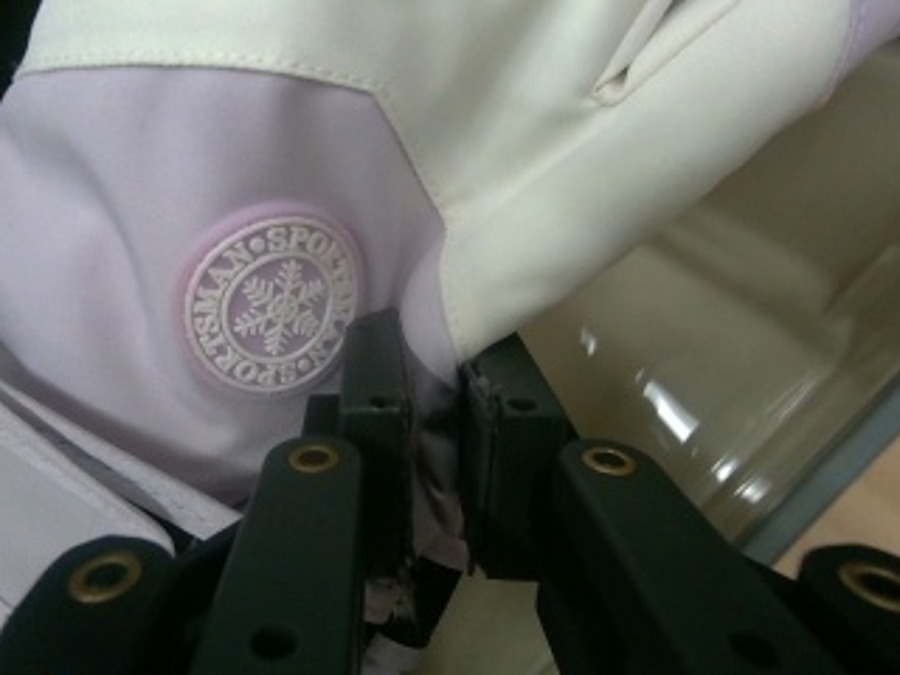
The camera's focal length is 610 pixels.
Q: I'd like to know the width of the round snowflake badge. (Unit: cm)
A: 2.3 cm
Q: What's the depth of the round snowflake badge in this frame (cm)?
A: 8.7 cm
